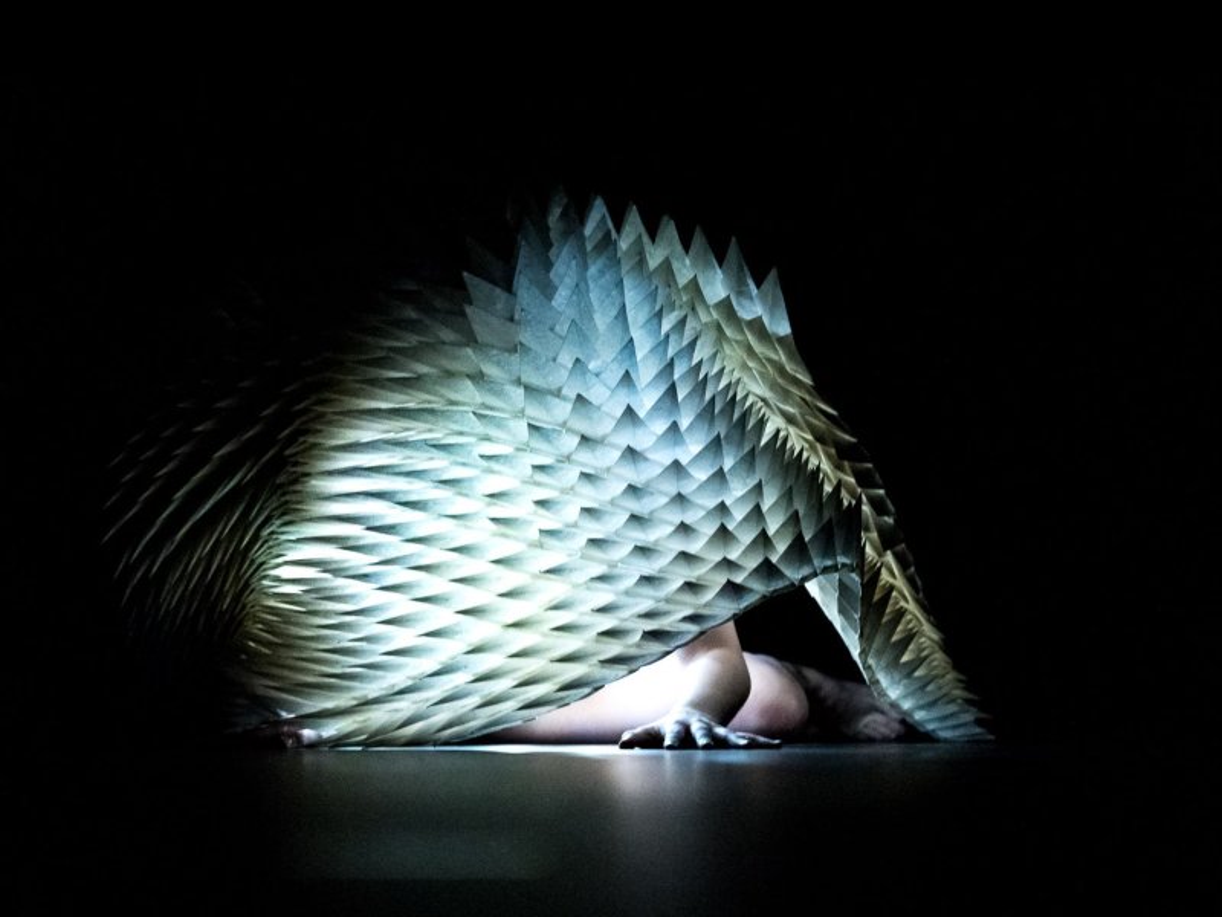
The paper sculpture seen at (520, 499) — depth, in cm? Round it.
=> 231
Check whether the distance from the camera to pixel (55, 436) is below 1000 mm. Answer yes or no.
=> No
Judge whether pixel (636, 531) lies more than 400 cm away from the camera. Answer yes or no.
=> No
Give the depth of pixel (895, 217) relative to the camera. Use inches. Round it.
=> 121
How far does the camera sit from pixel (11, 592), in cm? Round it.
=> 232
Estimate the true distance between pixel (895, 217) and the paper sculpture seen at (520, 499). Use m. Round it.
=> 1.05
